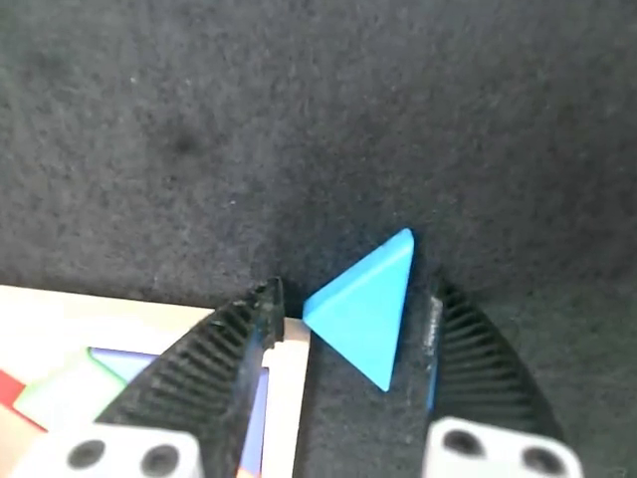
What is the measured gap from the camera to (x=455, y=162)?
0.10m

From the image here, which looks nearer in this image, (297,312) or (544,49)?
(544,49)

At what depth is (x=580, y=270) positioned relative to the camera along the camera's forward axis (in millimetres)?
114

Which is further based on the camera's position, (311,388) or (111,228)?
(311,388)

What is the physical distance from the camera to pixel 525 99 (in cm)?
9.3

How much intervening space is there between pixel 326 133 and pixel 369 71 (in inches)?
0.61

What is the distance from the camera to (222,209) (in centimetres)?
10.8

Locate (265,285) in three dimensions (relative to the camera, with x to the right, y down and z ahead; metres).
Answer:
(-0.012, 0.014, 0.117)

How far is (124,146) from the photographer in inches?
3.98

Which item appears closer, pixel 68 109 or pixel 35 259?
pixel 68 109

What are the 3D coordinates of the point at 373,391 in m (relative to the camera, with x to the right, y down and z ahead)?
(0.019, 0.050, 0.141)

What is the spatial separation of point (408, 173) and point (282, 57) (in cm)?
3.7

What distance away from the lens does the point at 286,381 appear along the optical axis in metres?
0.13

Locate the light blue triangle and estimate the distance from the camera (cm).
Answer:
(367,310), 11.5 cm

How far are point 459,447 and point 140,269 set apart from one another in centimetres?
8.6

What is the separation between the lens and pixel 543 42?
0.09 meters

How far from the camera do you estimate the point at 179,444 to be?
0.08 metres

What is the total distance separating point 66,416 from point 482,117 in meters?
0.14
